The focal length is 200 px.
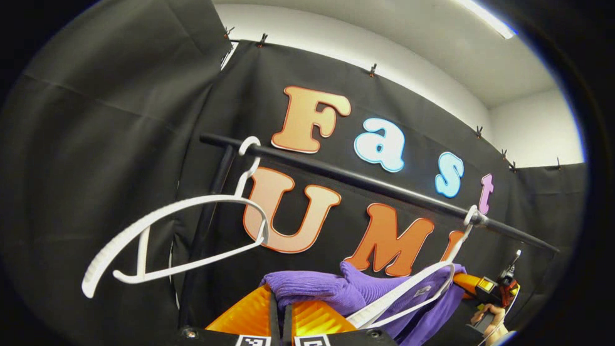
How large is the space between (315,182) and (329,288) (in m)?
0.575

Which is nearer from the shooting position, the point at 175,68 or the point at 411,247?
the point at 175,68

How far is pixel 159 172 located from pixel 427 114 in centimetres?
118.1

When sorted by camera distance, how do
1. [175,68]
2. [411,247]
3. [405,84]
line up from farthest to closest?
[405,84] → [411,247] → [175,68]

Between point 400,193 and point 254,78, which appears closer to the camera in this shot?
point 400,193

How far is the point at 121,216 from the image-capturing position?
14.53 inches

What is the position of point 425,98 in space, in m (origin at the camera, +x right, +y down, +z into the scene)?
(0.646, -0.459, 0.874)

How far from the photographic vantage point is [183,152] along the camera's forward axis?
646 mm

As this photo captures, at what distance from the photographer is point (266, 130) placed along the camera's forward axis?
2.352ft

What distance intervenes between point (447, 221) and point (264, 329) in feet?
3.198

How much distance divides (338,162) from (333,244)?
33.4 cm

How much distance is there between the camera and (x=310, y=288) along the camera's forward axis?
0.103 m

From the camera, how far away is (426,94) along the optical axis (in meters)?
0.976

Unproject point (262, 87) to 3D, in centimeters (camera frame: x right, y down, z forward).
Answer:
(-17.9, -41.3, 76.0)

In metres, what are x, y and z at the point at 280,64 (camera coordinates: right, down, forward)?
(-0.108, -0.574, 0.802)

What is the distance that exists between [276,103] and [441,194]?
827mm

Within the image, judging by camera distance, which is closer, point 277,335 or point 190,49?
point 277,335

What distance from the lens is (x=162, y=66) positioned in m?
0.430

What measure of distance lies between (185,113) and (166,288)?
833 mm

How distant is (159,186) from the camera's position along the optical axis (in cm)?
53.3

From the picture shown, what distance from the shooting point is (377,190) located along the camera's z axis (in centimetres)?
22.6

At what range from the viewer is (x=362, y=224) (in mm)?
675

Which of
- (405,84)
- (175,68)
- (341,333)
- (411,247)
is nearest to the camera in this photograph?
(341,333)
